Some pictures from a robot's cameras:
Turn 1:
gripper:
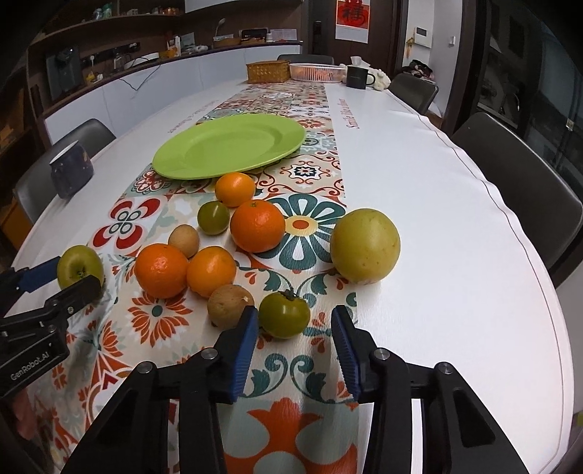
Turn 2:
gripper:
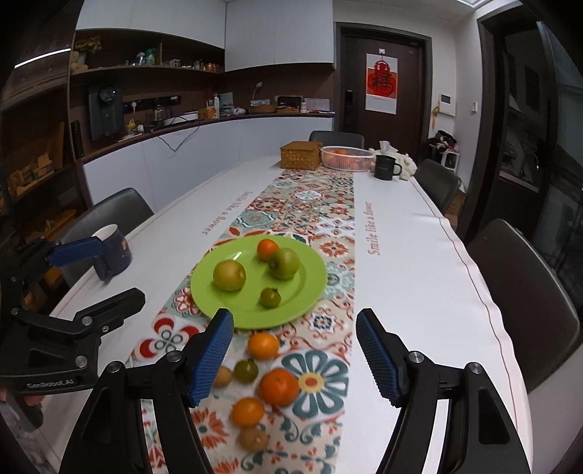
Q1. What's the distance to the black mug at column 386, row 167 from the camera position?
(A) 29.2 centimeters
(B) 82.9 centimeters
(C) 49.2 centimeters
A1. (B)

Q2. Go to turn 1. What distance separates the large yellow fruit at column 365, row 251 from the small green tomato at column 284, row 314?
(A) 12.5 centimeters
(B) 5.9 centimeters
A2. (B)

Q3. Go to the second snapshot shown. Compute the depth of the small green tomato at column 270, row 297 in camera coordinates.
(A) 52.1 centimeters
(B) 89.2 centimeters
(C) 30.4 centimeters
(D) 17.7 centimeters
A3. (C)

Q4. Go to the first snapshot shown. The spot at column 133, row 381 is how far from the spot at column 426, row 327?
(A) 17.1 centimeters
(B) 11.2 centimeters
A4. (A)

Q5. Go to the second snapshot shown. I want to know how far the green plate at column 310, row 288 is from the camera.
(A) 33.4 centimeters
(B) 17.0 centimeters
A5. (A)

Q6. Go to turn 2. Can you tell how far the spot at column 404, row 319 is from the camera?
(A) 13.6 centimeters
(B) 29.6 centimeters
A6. (B)

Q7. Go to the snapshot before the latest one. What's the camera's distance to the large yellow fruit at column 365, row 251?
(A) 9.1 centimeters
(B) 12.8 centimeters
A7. (B)

